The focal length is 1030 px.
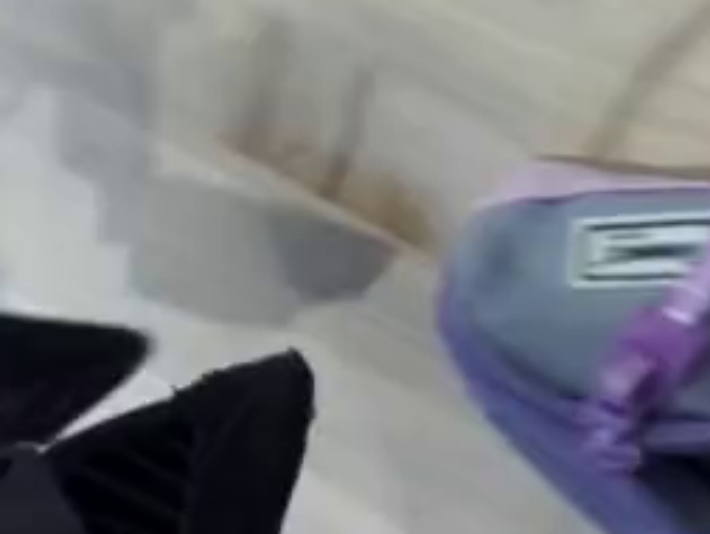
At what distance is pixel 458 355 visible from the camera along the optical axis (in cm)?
26.4

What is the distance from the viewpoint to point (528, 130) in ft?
1.00

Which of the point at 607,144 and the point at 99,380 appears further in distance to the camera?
the point at 607,144

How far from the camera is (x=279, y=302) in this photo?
0.36m

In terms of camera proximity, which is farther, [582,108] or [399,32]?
[399,32]

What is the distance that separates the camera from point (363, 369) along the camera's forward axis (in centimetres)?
34.6

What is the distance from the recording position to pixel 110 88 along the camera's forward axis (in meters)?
0.37

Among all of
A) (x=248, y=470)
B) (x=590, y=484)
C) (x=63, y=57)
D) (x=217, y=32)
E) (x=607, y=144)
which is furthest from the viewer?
(x=63, y=57)

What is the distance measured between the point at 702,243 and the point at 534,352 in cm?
5.0

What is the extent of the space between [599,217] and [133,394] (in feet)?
0.67

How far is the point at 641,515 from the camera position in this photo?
0.21m

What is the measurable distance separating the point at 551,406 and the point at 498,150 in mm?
101

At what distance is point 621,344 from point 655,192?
0.04 meters

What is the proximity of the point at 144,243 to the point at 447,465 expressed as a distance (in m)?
0.13

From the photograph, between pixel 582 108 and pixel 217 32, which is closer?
pixel 582 108

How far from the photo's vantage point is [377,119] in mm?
326

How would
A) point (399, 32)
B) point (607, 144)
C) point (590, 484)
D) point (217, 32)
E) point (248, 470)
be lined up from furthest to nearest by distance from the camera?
point (217, 32), point (399, 32), point (607, 144), point (590, 484), point (248, 470)

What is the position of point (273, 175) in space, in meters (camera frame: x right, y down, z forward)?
(-0.025, -0.030, 0.347)

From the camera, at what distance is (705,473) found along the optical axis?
211 millimetres

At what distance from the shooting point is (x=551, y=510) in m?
0.32

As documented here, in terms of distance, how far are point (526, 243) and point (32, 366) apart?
4.67 inches

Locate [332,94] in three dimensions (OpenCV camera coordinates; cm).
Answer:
(-0.6, -5.4, 33.2)

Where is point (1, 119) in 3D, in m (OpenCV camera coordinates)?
(-0.122, -0.052, 0.394)
